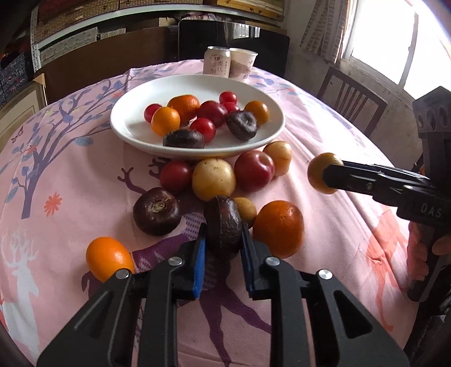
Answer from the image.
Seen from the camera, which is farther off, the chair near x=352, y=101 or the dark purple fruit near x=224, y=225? The chair
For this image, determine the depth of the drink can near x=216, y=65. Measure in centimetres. 32.8 centimetres
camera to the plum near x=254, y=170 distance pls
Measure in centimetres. 15.6 centimetres
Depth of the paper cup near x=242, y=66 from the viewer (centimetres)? 35.1 centimetres
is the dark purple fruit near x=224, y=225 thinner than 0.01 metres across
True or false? False
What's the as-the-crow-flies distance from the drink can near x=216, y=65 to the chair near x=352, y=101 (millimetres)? 733 millimetres
